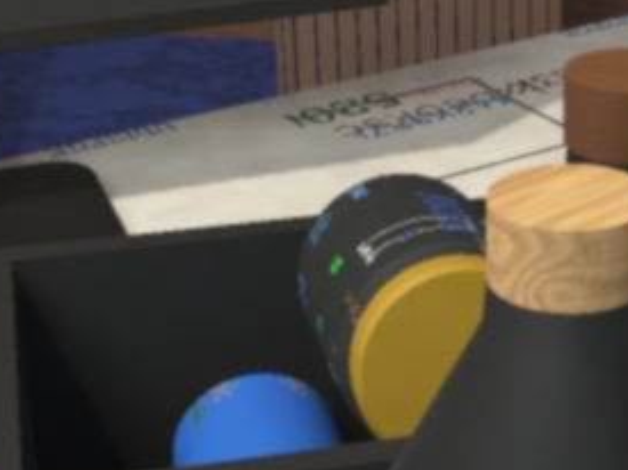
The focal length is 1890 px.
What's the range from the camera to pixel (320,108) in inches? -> 49.2
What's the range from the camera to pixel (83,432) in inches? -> 31.9
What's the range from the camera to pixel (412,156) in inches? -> 46.0
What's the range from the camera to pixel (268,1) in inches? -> 41.9
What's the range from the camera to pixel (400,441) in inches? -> 24.8
